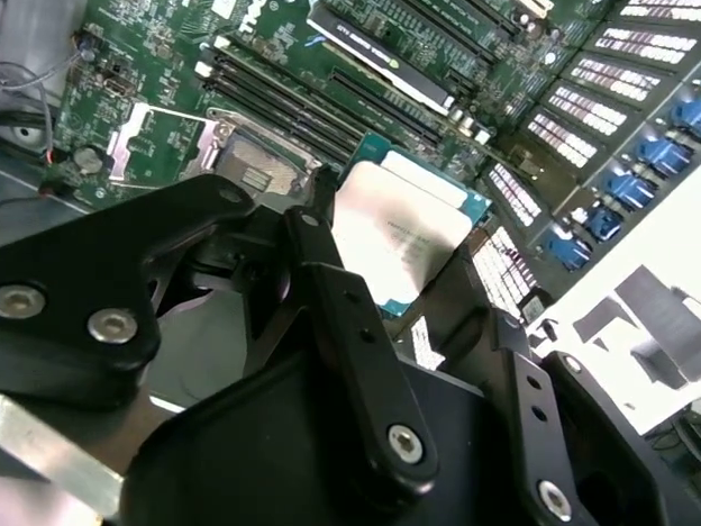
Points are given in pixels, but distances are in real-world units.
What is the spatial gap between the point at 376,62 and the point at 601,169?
0.411ft

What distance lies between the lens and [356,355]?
75mm

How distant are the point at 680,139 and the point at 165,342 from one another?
307 mm

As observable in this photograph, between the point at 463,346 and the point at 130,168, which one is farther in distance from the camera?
the point at 130,168

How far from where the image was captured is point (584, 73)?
0.891 ft

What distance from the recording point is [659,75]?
8.36 inches

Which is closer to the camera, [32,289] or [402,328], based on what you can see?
[32,289]

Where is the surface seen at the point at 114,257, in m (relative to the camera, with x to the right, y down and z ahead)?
(-0.041, -0.001, 0.076)

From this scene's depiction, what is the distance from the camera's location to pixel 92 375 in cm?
6.0

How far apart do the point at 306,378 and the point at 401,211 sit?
78mm

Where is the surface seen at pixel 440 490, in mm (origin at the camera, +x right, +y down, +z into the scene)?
(14, 35, 68)

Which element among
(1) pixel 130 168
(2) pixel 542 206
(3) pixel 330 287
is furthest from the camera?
(1) pixel 130 168

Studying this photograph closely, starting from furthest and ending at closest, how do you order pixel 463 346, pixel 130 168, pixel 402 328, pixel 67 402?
pixel 402 328 > pixel 130 168 > pixel 463 346 > pixel 67 402

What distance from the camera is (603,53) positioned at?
0.868 ft

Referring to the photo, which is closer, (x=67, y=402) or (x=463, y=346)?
(x=67, y=402)

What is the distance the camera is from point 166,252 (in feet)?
0.279

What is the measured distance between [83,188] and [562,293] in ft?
1.123

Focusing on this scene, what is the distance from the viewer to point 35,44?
0.299 metres

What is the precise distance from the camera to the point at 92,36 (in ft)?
0.933

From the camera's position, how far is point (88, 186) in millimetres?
340

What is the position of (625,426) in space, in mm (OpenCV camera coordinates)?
(60, 36, 97)

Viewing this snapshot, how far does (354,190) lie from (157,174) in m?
0.249

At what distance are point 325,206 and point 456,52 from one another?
21.5 cm
